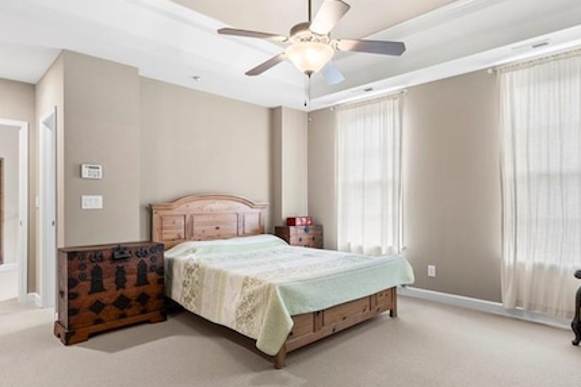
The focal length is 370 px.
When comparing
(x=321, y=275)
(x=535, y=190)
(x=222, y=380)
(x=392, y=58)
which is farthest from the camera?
(x=392, y=58)

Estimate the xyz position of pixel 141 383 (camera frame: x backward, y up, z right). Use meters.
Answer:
(-2.54, -1.30, -1.01)

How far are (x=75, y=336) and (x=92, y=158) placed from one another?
1.75 metres

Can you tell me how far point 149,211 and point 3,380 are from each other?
7.53 ft

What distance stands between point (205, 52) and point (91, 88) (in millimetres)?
1251

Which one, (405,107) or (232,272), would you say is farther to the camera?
(405,107)

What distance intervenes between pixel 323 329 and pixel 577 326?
2.18m

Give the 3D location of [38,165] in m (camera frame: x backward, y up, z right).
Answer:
(-4.69, 0.34, -3.11)

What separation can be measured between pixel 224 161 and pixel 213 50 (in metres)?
1.64

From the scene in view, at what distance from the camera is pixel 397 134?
4929 millimetres

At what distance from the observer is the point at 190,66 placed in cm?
427

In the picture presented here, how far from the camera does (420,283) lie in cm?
473

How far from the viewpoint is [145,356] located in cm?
298

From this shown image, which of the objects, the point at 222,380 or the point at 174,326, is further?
the point at 174,326

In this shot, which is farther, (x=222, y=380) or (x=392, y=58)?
(x=392, y=58)

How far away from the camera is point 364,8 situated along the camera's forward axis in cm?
370

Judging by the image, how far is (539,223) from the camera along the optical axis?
12.2 ft

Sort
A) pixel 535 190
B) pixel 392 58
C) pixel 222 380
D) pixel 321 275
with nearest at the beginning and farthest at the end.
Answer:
pixel 222 380 → pixel 321 275 → pixel 535 190 → pixel 392 58

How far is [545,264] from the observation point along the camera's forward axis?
3653mm

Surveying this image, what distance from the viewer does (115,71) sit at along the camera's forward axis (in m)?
4.14

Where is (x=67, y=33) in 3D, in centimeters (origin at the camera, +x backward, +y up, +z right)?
(-345, 146, -203)

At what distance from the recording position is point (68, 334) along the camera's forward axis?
321cm

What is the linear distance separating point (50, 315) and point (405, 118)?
4799mm
